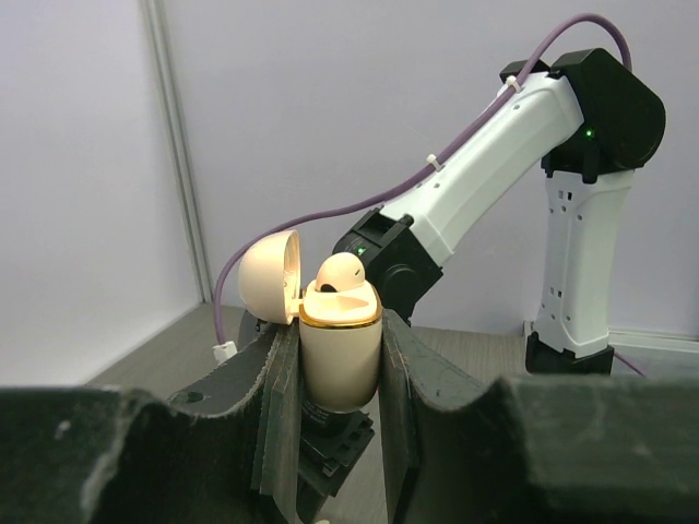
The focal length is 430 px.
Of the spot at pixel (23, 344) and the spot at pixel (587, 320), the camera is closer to the spot at pixel (587, 320).
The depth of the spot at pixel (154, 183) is 88.4 centimeters.
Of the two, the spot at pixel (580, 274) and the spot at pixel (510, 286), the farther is the spot at pixel (510, 286).
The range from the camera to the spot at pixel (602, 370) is 46.0 centimeters.
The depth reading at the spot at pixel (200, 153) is 91.9 centimeters.
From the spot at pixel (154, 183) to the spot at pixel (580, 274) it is 80.3 centimeters.
